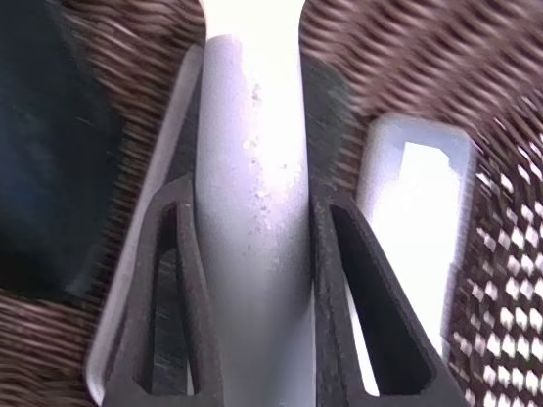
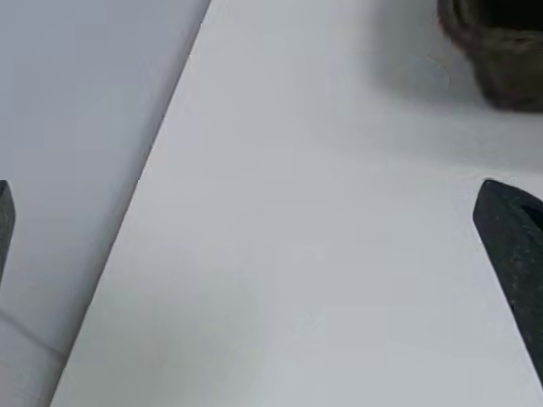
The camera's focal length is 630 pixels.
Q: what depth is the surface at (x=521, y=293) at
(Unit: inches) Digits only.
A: 4.4
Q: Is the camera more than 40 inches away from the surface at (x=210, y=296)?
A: no
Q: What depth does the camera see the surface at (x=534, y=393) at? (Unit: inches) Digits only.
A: 14.5
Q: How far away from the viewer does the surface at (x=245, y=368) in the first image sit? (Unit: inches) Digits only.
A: 4.4
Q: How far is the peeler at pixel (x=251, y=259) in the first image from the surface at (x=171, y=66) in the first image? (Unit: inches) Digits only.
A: 5.7
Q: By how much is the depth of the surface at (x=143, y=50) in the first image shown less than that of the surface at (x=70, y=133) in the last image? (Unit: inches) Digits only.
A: 6.9
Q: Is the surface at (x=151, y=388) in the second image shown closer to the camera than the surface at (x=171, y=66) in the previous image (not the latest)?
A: no
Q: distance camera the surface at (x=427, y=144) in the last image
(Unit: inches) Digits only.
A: 18.4
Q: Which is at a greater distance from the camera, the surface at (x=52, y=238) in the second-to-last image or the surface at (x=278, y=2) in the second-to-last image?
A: surface at (x=52, y=238) in the second-to-last image
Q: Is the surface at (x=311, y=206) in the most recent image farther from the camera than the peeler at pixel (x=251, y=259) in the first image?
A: yes
